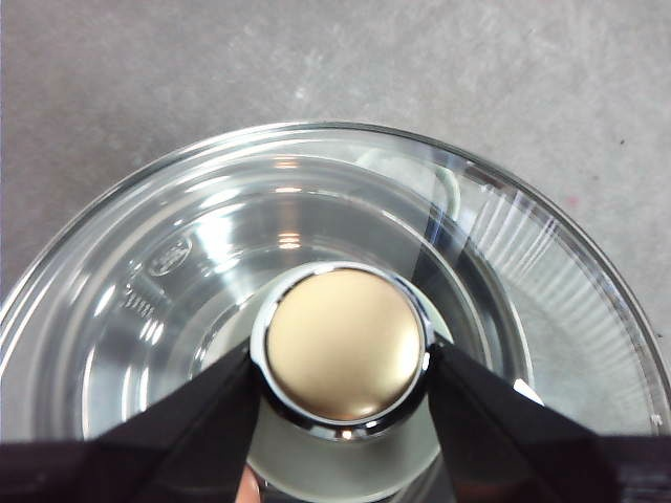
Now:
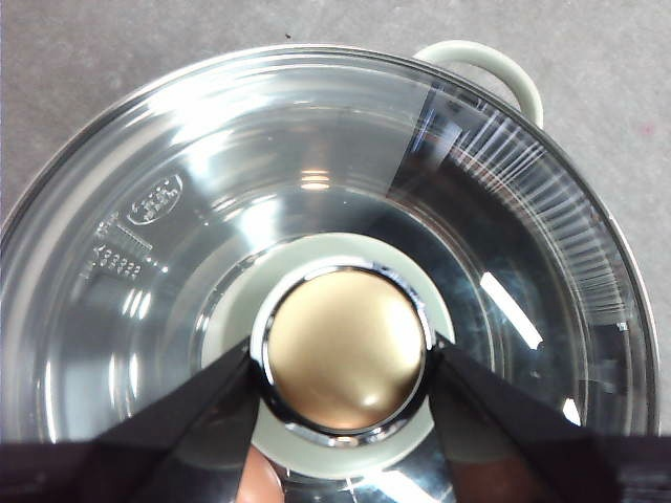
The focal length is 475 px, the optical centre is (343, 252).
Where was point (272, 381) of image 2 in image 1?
moved
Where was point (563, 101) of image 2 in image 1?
hidden
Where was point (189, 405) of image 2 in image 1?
on the gripper
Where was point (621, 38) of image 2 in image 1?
[549, 127]
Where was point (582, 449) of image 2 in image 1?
on the gripper
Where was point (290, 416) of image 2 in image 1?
moved
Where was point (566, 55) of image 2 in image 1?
[504, 141]
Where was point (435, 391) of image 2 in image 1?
on the gripper
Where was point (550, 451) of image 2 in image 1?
on the gripper
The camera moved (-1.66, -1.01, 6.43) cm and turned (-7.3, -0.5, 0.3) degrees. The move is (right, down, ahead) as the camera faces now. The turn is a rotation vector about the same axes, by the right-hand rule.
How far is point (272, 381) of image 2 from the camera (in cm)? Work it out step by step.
Match in image 1: it moved, so can't triangulate
Estimated depth ≈ 10.8 cm
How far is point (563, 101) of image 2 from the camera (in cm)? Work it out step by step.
Match in image 1: hidden, so can't triangulate
Estimated depth ≈ 35.7 cm
